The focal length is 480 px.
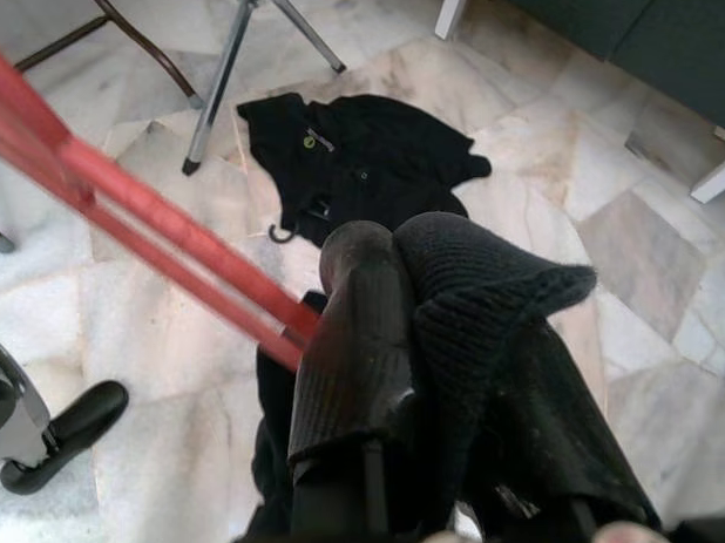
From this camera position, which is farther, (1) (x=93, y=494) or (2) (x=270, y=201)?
(2) (x=270, y=201)

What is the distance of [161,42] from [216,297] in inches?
45.04

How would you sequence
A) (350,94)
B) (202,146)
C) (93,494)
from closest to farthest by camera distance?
(93,494)
(202,146)
(350,94)

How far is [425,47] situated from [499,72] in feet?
0.65

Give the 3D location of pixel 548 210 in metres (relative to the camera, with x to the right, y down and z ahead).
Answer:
(0.406, -0.133, 1.039)

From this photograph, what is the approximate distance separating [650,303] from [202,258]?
1.03 m

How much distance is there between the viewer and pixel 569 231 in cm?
102.4

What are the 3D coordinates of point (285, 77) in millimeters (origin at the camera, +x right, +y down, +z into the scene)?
(-177, -447, 1096)

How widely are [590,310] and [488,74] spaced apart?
636 millimetres

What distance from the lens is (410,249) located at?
85 millimetres

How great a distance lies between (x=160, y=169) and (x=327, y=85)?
0.43m

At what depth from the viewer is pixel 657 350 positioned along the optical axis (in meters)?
0.94

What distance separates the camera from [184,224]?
186 mm

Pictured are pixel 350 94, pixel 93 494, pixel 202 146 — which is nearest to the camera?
pixel 93 494

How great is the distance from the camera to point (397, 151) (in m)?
1.00

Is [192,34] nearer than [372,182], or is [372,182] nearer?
[372,182]

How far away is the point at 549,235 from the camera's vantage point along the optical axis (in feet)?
3.33

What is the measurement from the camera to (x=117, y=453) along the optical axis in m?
0.72

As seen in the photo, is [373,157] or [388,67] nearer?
[373,157]

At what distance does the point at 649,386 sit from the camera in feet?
2.97

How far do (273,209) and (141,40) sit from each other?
17.04 inches

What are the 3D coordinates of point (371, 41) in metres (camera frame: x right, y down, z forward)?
(0.022, -0.575, 1.185)

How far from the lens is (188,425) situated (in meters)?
0.76
